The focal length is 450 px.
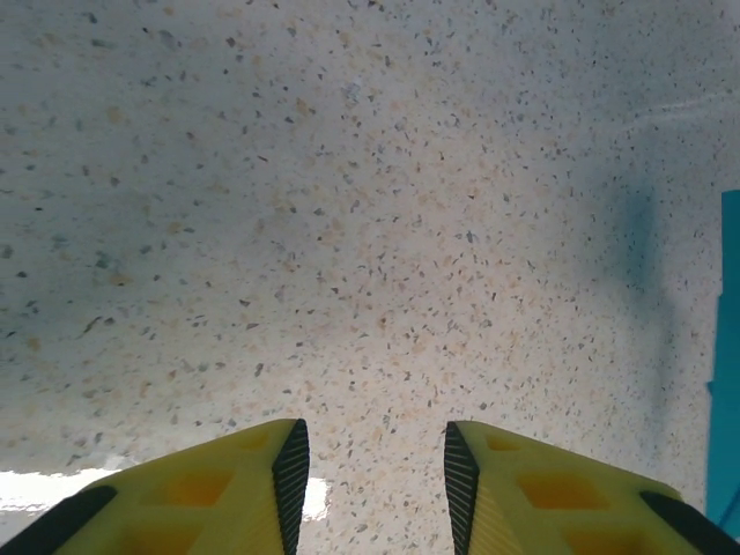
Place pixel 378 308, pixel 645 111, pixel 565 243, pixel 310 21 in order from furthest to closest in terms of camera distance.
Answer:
pixel 645 111 → pixel 565 243 → pixel 378 308 → pixel 310 21

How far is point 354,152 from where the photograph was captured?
15.2cm

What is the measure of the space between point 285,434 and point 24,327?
3.03 inches

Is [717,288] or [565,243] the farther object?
[717,288]

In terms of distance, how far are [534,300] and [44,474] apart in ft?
0.621

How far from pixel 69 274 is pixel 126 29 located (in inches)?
2.55

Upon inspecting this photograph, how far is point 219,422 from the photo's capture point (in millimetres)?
137

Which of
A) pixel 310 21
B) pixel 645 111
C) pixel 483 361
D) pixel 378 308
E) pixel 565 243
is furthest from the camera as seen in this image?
pixel 645 111

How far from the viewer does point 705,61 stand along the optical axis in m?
0.271

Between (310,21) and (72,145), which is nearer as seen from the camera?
(72,145)

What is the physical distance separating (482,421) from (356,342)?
0.077 meters

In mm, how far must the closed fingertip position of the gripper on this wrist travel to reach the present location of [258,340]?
62

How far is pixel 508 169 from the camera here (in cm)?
19.1

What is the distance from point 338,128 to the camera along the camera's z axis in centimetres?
14.9

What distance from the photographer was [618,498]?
2.38 inches

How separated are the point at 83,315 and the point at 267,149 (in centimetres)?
6.8

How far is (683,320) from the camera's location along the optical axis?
0.941 feet

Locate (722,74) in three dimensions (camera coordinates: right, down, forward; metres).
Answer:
(0.224, -0.128, 0.283)

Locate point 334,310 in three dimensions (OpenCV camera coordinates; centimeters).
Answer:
(-1.2, 1.1, 15.4)

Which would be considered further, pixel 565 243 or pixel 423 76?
pixel 565 243

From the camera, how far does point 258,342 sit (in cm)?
14.1

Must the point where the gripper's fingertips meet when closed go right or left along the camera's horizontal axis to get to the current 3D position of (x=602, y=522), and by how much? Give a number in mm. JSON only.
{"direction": "right", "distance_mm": 28}

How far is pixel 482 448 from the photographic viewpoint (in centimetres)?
7.6

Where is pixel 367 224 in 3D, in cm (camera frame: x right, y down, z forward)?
(-0.1, -1.8, 15.7)

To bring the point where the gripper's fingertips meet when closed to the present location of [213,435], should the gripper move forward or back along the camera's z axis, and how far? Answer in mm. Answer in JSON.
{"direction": "forward", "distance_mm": 43}

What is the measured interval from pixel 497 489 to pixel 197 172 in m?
0.110

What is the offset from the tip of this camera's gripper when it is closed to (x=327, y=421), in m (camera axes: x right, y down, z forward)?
(-0.016, 0.016, 0.063)
